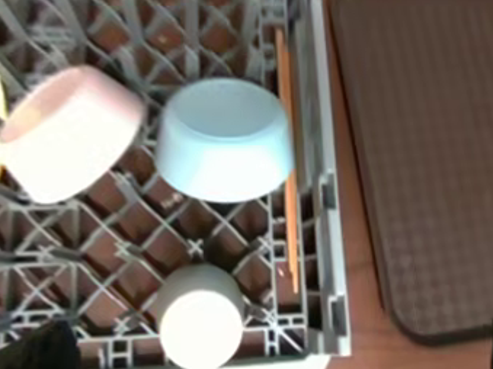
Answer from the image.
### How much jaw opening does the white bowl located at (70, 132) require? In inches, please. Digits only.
4.2

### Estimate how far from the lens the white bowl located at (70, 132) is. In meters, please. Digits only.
0.337

